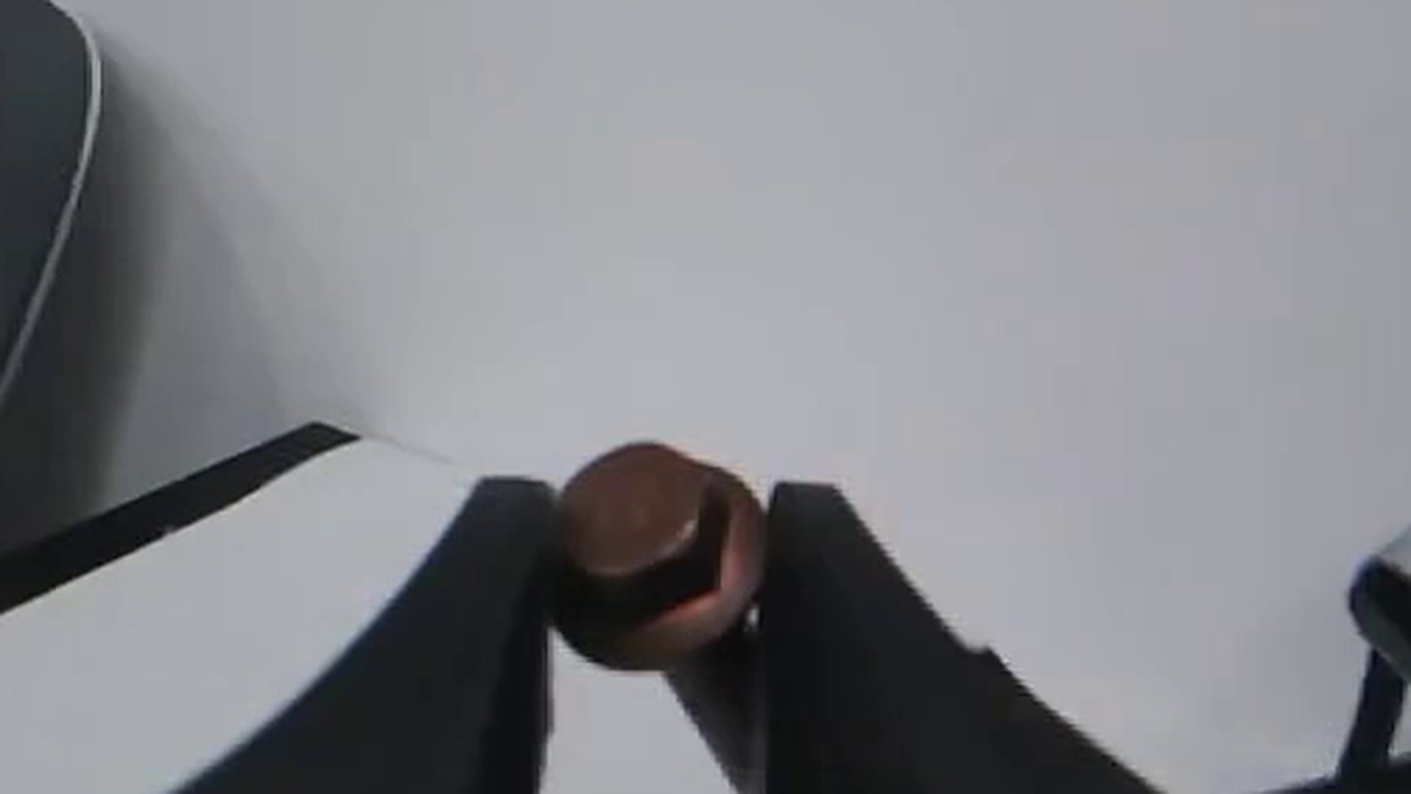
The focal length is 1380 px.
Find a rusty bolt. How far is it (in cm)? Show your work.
Position in the image: (660, 532)
Edge pixels: (657, 670), (664, 449)
Size in pixels = √((664 − 657)² + (670 − 449)²) = 221 px
True size ≈ 1.8 cm
Depth = focal length × true size ÷ size in pixels = 1380 × 1.8 ÷ 221 = 11.2 cm
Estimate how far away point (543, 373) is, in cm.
79.7
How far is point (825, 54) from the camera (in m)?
0.665
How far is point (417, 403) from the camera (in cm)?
85.2
